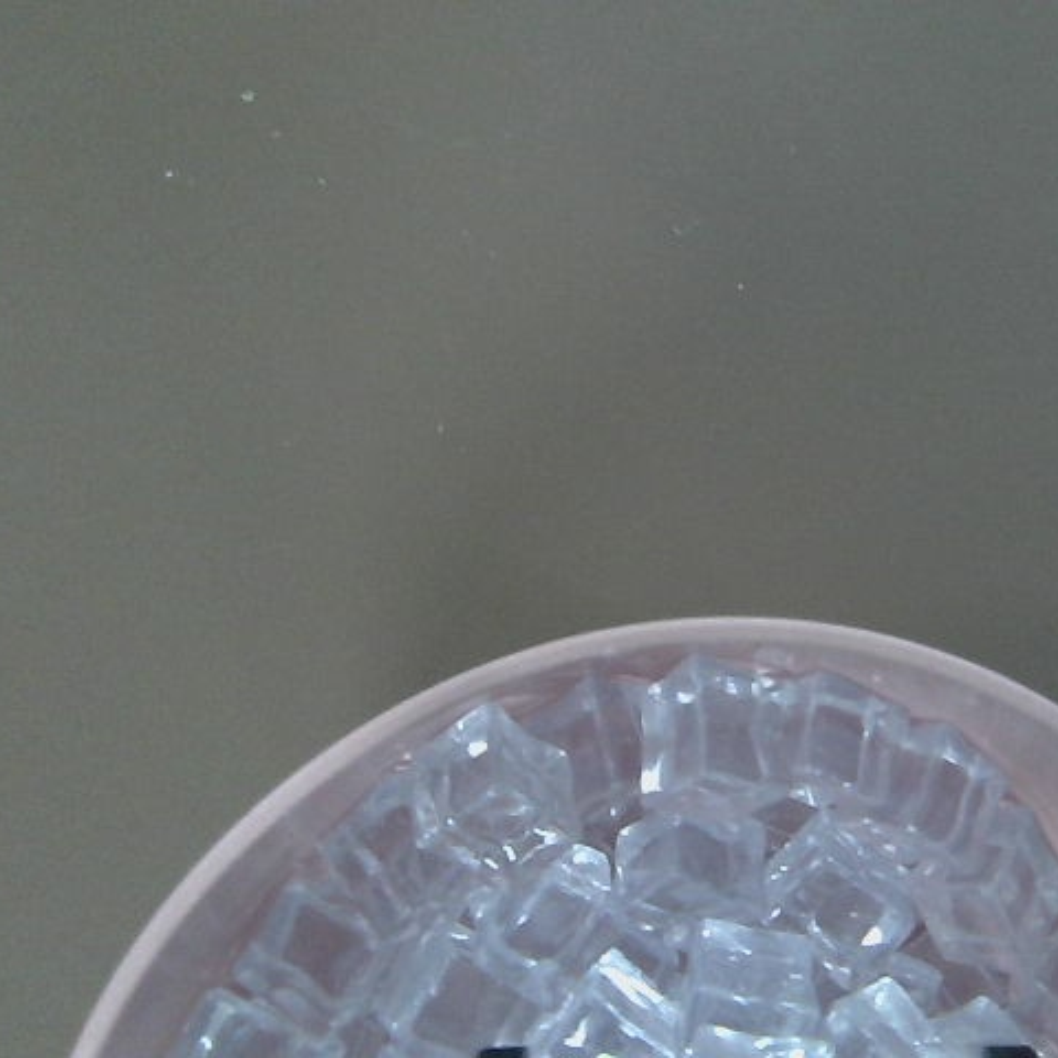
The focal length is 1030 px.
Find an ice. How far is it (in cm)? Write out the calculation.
Pixel: (748, 975)
Opposite edges: (686, 975), (812, 979)
Apparent size = sqrt((812 - 686)^2 + (979 - 975)^2) = 126 px
Real size ≈ 2.2 cm
Depth = focal length * real size / apparent size = 1030 * 2.2 / 126 = 18.0 cm
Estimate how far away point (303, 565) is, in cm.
23.5
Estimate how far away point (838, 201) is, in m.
0.250
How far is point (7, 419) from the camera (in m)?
0.227
